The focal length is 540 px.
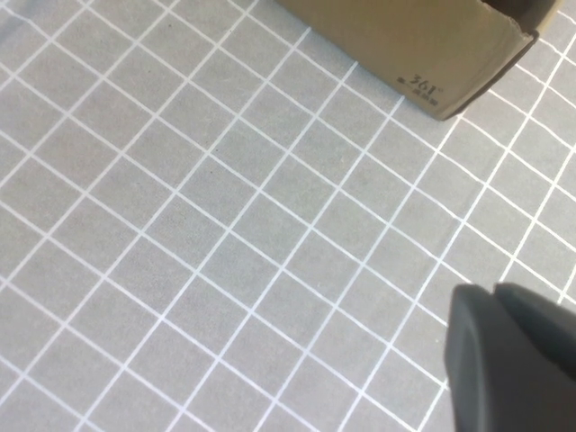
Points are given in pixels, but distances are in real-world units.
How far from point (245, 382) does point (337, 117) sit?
215 mm

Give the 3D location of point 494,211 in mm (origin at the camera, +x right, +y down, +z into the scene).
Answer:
(171, -9, 436)

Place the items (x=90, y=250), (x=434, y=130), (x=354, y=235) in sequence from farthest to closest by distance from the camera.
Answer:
(x=434, y=130) > (x=354, y=235) > (x=90, y=250)

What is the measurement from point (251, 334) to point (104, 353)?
0.097m

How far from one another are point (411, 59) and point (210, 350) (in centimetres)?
25.7

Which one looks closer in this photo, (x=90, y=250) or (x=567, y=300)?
(x=90, y=250)

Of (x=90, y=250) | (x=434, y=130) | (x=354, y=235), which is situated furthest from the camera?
(x=434, y=130)

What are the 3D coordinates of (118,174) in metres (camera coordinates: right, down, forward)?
(-0.116, -0.035, 0.391)

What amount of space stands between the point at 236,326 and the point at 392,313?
11.6 cm

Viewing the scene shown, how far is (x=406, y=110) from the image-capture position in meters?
0.446

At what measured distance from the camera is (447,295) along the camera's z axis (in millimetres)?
410

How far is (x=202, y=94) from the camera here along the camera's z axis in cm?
41.9

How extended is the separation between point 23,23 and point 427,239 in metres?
0.346

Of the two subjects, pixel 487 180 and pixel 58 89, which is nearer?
pixel 58 89

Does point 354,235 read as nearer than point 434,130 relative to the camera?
Yes

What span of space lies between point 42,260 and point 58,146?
8.3cm

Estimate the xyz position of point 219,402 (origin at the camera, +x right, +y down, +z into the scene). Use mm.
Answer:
(-41, 120, 362)

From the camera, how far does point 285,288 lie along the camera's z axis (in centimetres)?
39.0

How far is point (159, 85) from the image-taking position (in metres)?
0.414

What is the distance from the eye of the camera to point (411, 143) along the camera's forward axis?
43.9 cm

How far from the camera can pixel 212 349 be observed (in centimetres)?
37.0

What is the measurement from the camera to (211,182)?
1.316ft

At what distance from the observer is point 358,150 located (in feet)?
1.407
